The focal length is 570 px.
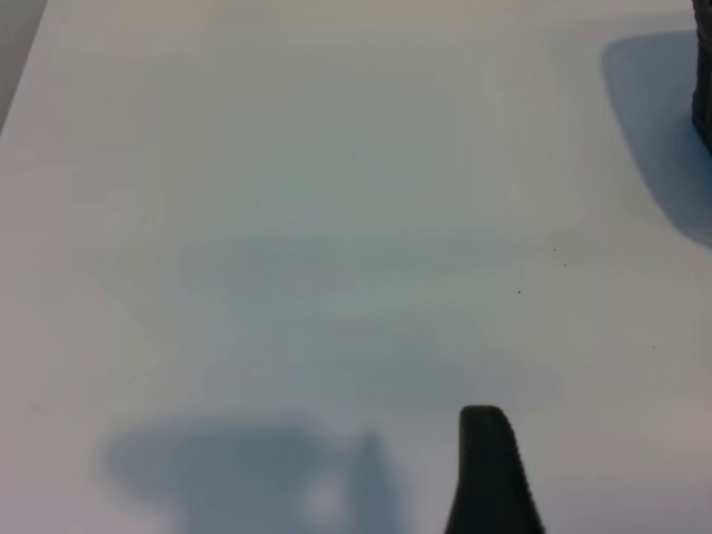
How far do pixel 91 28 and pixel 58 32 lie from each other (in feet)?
0.10

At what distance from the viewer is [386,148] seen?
0.43m

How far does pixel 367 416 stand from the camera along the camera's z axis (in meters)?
0.33

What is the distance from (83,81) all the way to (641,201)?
448 mm

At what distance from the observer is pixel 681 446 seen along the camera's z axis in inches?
12.30

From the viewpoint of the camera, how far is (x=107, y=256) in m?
0.39

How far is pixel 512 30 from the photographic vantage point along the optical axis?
0.50 meters

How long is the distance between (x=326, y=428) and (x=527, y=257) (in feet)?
0.56

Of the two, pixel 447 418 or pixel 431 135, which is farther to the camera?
pixel 431 135

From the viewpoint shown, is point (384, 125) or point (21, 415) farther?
point (384, 125)

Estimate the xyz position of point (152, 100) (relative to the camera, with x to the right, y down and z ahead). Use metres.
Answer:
(-0.171, -0.124, 0.471)

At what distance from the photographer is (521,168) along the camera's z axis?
0.42m

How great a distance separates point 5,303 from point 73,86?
0.666 feet

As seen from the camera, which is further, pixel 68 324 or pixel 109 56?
pixel 109 56

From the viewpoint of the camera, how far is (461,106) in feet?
1.50

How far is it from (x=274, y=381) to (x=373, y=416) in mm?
62

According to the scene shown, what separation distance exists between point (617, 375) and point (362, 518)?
0.545ft

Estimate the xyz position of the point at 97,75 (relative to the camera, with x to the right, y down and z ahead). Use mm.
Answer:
(-225, -150, 490)

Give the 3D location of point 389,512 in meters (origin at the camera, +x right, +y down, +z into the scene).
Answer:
(0.014, 0.135, 0.300)

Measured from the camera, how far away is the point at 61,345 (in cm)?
35.8

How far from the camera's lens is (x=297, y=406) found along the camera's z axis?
1.087 ft
